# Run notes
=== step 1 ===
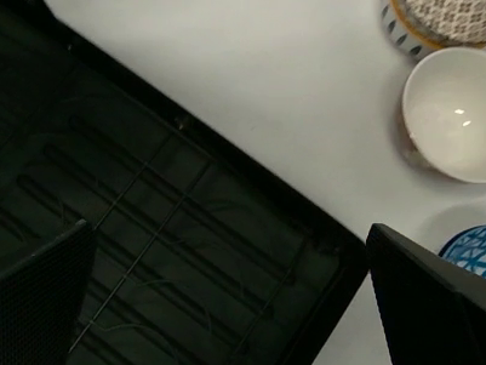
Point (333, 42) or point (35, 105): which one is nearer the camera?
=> point (35, 105)
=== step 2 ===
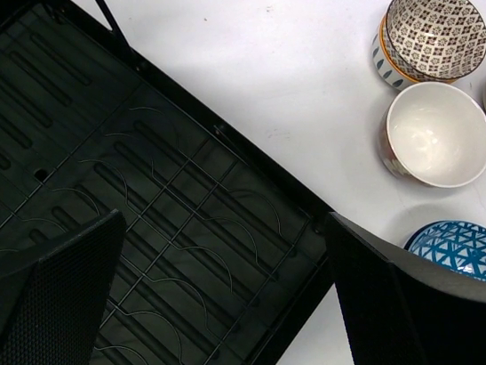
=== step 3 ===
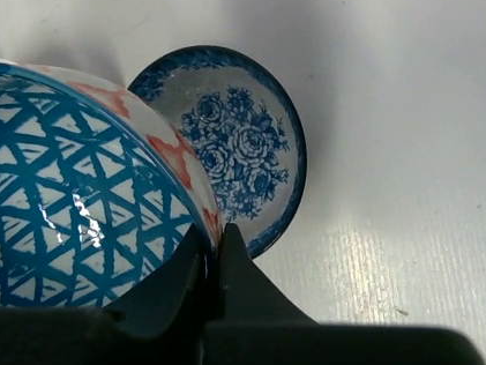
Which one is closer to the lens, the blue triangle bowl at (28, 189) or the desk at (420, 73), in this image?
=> blue triangle bowl
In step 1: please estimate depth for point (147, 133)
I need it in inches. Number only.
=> 14.9
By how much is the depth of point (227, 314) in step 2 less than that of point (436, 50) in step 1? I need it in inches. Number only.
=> 2.6
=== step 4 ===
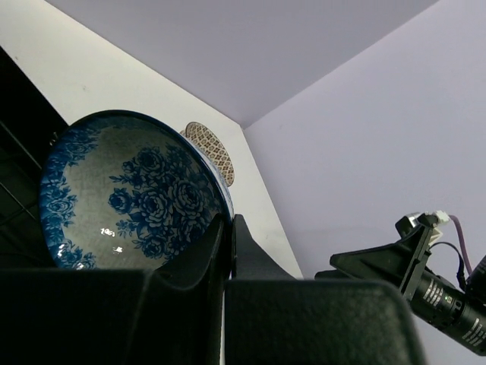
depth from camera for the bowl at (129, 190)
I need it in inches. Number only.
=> 6.9
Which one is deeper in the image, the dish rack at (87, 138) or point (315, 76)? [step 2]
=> point (315, 76)
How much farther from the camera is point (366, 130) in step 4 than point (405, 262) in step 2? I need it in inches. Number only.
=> 26.5
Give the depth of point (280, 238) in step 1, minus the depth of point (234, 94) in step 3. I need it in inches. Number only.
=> 4.0
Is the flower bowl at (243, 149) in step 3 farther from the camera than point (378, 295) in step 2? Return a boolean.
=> True
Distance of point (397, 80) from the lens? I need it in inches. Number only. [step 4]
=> 29.4
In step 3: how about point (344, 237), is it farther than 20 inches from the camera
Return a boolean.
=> False
